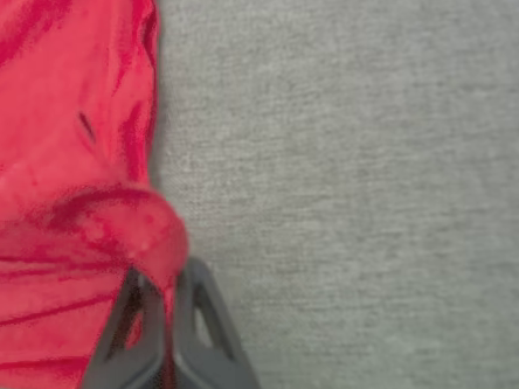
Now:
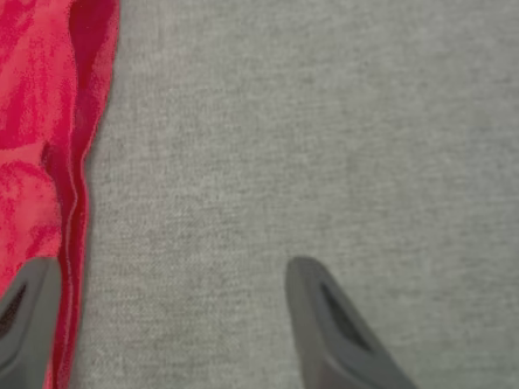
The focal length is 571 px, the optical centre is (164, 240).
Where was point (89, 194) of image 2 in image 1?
[161, 20]
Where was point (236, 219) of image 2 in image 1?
[305, 32]
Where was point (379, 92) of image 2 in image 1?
out of view
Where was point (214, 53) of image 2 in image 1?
out of view
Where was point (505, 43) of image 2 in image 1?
out of view
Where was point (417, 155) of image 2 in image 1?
out of view
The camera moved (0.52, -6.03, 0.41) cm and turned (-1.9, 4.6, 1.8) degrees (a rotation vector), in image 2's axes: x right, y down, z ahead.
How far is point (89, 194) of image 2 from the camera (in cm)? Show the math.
In image 1: (161, 20)
Lens distortion: small
Without the rotation = (161, 20) rotated by (1.9, -4.6, -1.8) degrees = (107, -2)
Parallax in y = -2 − 194 = -196 px
Pixels from centre = -2 − 240 = -242 px
Depth = (focal length × move down − pixels from centre × move ahead) / parallax = (571 × (-6.03) − (-242) × 0.41) / (-196) = (-3443.13 − (-99.22)) / (-196) = -3343.91 / (-196) = 17.1 cm
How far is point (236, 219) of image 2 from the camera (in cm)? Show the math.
In image 1: (305, 32)
Lens distortion: small
Without the rotation = (305, 32) rotated by (1.9, -4.6, -1.8) degrees = (252, 10)
Parallax in y = 10 − 219 = -209 px
Pixels from centre = 10 − 240 = -230 px
Depth = (focal length × move down − pixels from centre × move ahead) / parallax = (571 × (-6.03) − (-230) × 0.41) / (-209) = (-3443.13 − (-94.3)) / (-209) = -3348.83 / (-209) = 16.0 cm
